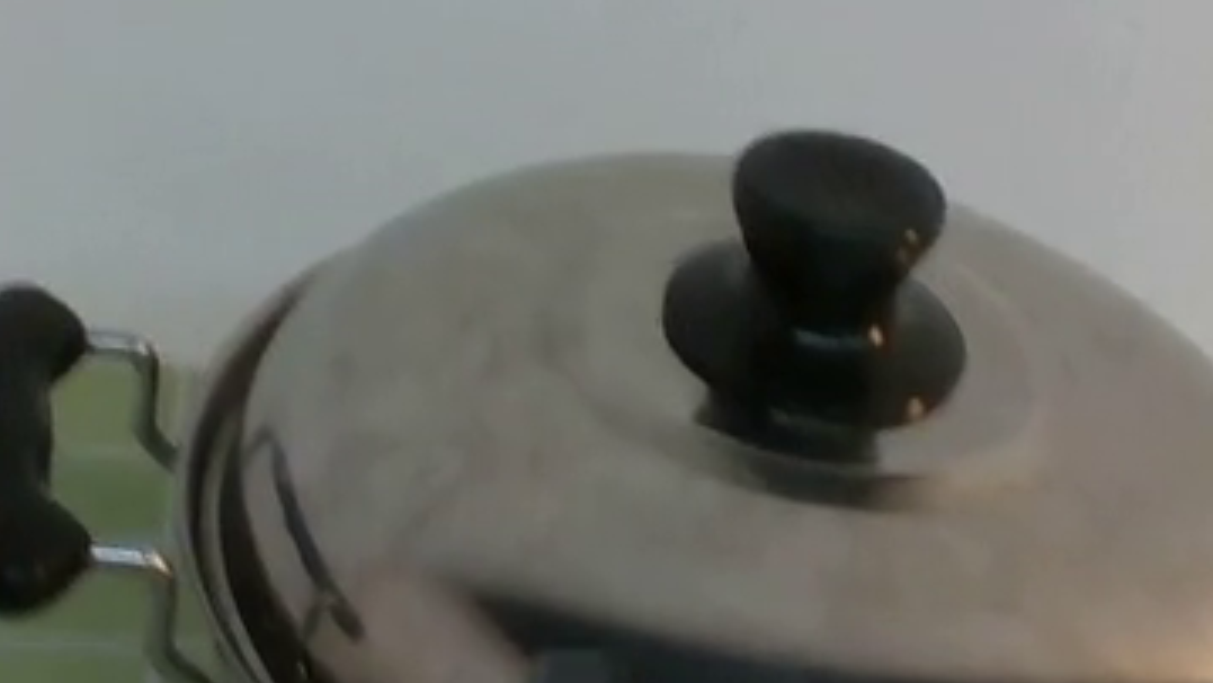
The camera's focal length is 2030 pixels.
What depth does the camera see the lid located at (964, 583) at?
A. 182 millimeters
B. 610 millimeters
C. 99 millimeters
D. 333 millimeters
D.

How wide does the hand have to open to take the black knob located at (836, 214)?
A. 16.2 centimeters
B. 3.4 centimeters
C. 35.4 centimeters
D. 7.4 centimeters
B.

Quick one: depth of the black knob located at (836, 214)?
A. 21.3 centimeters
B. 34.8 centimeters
B.

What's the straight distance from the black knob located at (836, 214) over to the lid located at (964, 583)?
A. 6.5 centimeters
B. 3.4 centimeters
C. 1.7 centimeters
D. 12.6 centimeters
A.

